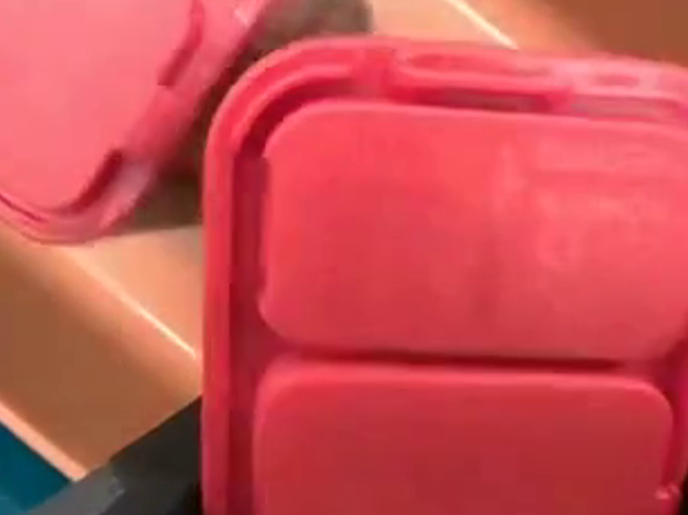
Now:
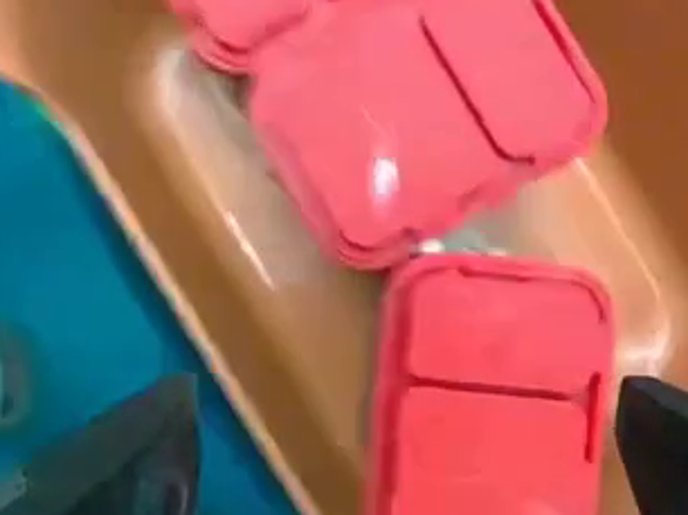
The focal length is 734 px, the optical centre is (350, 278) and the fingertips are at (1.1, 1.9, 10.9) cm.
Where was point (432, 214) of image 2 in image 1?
[138, 112]
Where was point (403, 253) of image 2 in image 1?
[129, 191]
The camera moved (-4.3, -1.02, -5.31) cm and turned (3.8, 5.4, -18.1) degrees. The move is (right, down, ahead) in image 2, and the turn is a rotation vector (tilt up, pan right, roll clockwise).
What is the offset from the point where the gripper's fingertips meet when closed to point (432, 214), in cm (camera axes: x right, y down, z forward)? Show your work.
Same point in image 1: (138, 112)
Lens distortion: small
With the camera's turn undone = (138, 112) rotated by (-3.8, -5.4, 18.1) degrees = (122, 89)
Parallax in x = 122 − 432 = -310 px
Pixels from centre = 122 − 350 = -228 px
Depth = (focal length × move right − pixels from centre × move ahead) / parallax = (734 × (-4.3) − (-228) × (-5.31)) / (-310) = (-3156.2 − 1210.68) / (-310) = -4366.88 / (-310) = 14.1 cm
Right of the camera = (x − centre x) × depth / focal length = (432 − 350) × 14.1 / 734 = 1.6 cm
Down from the camera = (y − centre y) × depth / focal length = (214 − 278) × 14.1 / 734 = -1.2 cm
From the fingertips = (right, down, depth) − fingertips = (1.6, -1.2, 14.1) − (1.1, 1.9, 10.9) = (0.5, -3.1, 3.2) cm
Between the fingers? no
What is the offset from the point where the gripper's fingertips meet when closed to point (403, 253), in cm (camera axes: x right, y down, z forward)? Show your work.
Same point in image 1: (129, 191)
Lens distortion: small
With the camera's turn undone = (129, 191) rotated by (-3.8, -5.4, 18.1) degrees = (86, 161)
Parallax in x = 86 − 403 = -317 px
Pixels from centre = 86 − 350 = -264 px
Depth = (focal length × move right − pixels from centre × move ahead) / parallax = (734 × (-4.3) − (-264) × (-5.31)) / (-317) = (-3156.2 − 1401.84) / (-317) = -4558.04 / (-317) = 14.4 cm
Right of the camera = (x − centre x) × depth / focal length = (403 − 350) × 14.4 / 734 = 1.0 cm
Down from the camera = (y − centre y) × depth / focal length = (253 − 278) × 14.4 / 734 = -0.5 cm
From the fingertips = (right, down, depth) − fingertips = (1.0, -0.5, 14.4) − (1.1, 1.9, 10.9) = (-0.1, -2.4, 3.5) cm
Between the fingers? no
